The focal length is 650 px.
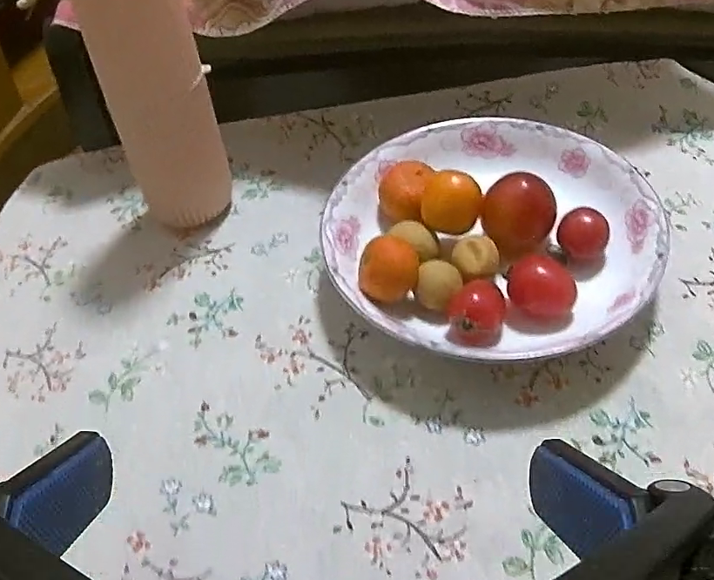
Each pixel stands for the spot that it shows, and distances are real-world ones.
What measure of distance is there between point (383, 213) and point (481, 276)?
0.078m

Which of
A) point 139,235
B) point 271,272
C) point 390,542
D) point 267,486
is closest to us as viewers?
point 390,542

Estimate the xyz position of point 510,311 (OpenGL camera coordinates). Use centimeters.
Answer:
(7.6, -1.0, -31.6)

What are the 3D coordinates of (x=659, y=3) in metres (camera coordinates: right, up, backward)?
(0.203, 0.190, -0.369)

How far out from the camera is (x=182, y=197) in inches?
14.96

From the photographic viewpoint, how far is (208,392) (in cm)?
31.3

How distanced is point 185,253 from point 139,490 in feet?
0.520

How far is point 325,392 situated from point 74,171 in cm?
28.2

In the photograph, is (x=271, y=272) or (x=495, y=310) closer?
(x=495, y=310)

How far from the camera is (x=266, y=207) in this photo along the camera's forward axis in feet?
1.337

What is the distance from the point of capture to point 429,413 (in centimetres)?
29.4

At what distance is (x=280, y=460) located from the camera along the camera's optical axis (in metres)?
0.284

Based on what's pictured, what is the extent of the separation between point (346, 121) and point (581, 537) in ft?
1.195

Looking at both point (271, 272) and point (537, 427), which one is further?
point (271, 272)

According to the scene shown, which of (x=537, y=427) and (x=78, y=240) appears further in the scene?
(x=78, y=240)

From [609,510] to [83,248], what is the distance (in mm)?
376

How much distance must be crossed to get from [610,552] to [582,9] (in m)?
0.366

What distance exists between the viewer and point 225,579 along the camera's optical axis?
246mm

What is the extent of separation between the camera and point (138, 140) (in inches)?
13.66

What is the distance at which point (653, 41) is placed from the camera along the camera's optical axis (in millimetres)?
399

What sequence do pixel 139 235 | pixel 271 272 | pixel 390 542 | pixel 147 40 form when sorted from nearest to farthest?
pixel 390 542
pixel 147 40
pixel 271 272
pixel 139 235

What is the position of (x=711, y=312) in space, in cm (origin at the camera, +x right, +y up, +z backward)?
(18.8, -1.1, -30.8)

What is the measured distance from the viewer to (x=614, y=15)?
0.395 metres
